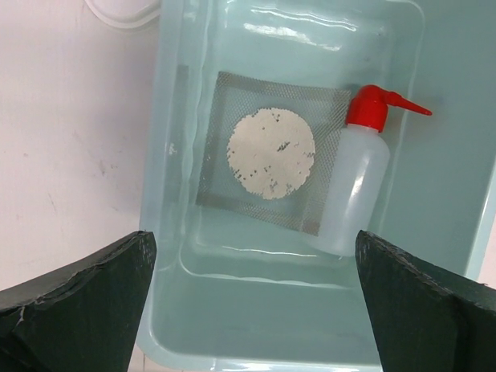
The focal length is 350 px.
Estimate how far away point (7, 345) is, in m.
0.063
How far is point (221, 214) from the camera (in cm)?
34.4
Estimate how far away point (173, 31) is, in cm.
17.3
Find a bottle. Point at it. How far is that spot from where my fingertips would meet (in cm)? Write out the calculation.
Where the fingertips would meet: pixel (254, 239), depth ~ 14.9 cm
Bottle: pixel (350, 193), depth ~ 30.0 cm
Forward = object depth - fingertip depth = 30.0 - 14.9 = 15.1 cm
Right of the fingertips ~ 8.1 cm
Down from the fingertips ~ -2.1 cm
Distance = sqrt(forward**2 + right**2 + down**2) = sqrt(15.1**2 + 8.1**2 + (-2.1)**2) = 17.3 cm
